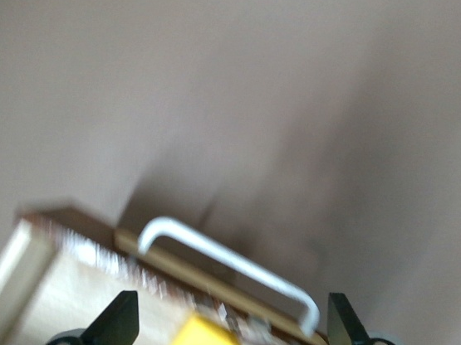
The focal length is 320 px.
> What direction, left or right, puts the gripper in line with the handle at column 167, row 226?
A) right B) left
B
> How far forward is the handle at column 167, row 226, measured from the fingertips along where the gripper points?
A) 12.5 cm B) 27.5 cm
A
